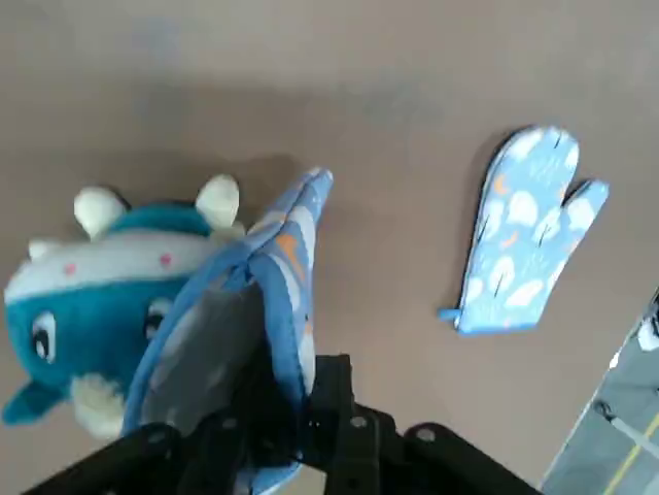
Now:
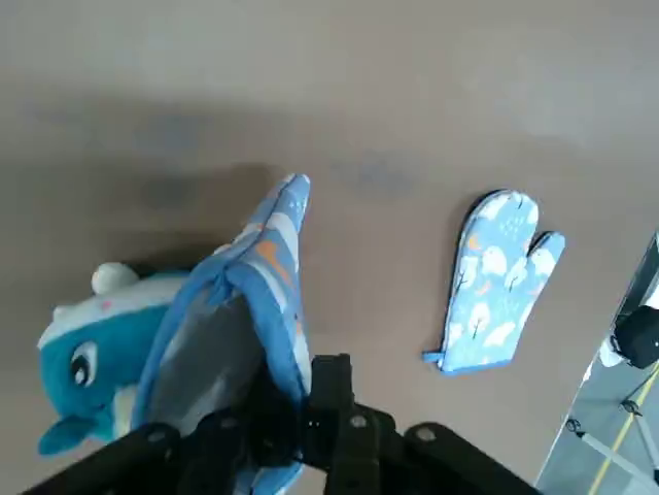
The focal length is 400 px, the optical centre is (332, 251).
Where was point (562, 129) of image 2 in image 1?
[615, 53]
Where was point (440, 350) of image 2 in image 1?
[457, 307]
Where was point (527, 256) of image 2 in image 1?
[562, 206]
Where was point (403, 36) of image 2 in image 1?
out of view
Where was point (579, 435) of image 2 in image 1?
[608, 419]
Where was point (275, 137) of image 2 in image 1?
[272, 49]
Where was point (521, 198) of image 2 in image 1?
[559, 136]
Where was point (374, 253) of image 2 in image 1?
[385, 192]
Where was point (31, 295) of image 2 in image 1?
[12, 218]
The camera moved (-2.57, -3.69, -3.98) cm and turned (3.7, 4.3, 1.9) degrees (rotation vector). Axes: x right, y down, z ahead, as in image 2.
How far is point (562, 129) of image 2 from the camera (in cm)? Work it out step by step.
In image 1: (615, 53)
Lens distortion: small
Without the rotation = (615, 53) rotated by (-3.7, -4.3, -1.9) degrees = (559, 84)
Shift in y = 84 - 129 = -45 px
Pixels from centre = 84 - 251 = -167 px
Depth = (focal length · move down - pixels from centre · move ahead) / shift = (400 · (-3.69) - (-167) · (-3.98)) / (-45) = (-1476 - 664.66) / (-45) = -2140.66 / (-45) = 47.6 cm
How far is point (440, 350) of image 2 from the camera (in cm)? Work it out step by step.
In image 1: (457, 307)
Lens distortion: small
Without the rotation = (457, 307) rotated by (-3.7, -4.3, -1.9) degrees = (428, 329)
Shift in y = 329 - 350 = -21 px
Pixels from centre = 329 - 251 = 78 px
Depth = (focal length · move down - pixels from centre · move ahead) / shift = (400 · (-3.69) - 78 · (-3.98)) / (-21) = (-1476 - (-310.44)) / (-21) = -1165.56 / (-21) = 55.5 cm
